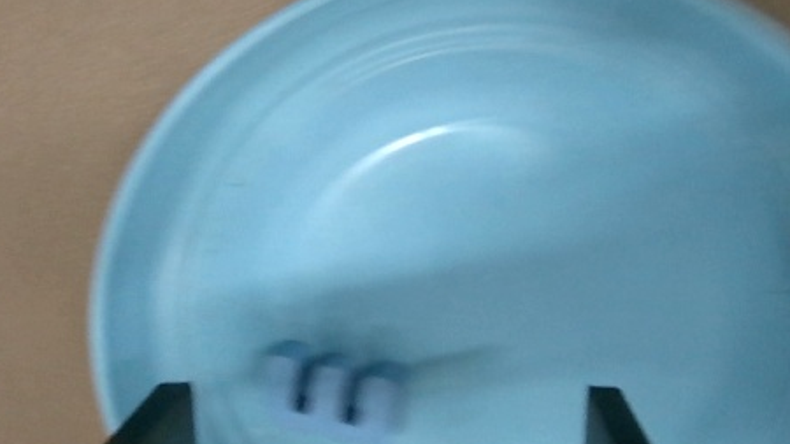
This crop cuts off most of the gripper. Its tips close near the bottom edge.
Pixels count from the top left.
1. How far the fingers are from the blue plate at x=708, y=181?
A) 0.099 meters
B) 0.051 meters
A) 0.099 meters
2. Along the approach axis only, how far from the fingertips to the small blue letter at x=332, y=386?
0.018 meters
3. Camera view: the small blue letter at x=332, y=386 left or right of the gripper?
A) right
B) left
B) left
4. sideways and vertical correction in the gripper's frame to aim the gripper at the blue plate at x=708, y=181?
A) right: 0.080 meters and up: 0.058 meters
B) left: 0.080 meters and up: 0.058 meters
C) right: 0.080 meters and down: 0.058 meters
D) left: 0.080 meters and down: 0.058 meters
A) right: 0.080 meters and up: 0.058 meters
